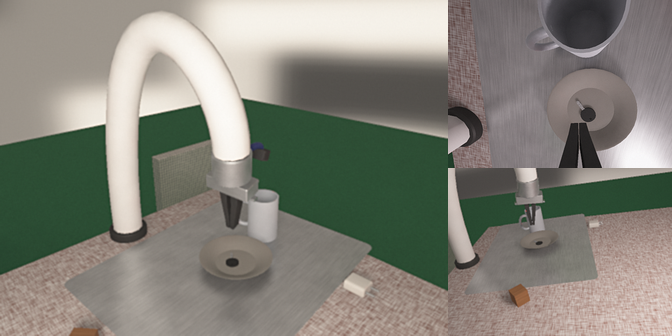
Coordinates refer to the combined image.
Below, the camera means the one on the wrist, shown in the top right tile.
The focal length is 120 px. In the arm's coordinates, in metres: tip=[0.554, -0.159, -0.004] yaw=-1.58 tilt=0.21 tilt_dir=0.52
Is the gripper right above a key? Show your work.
Key: at (586, 113)
Spot straight below the gripper: (582, 106)
Offset right in the picture ≈ 0.007 m
Offset up in the picture ≈ -0.013 m
Picture right, in the arm's axes = (cos(yaw), sin(yaw)) = (cos(-1.58), sin(-1.58)) = (-0.009, -1.000)
Picture up, in the arm's axes = (-sin(yaw), cos(yaw)) = (1.000, -0.009)
Move = offset right * picture right + offset up * picture up = 0.007 * (-0.009, -1.000) + (-0.013) * (1.000, -0.009) = (-0.013, -0.007) m
Goal = tip + move = (0.554, -0.159) + (-0.013, -0.007) = (0.541, -0.166) m
Length of the move = sqrt((-0.013)^2 + (-0.007)^2) = 0.015 m
Lined up (within 0.02 m)? 0.015 < 0.02, so yes
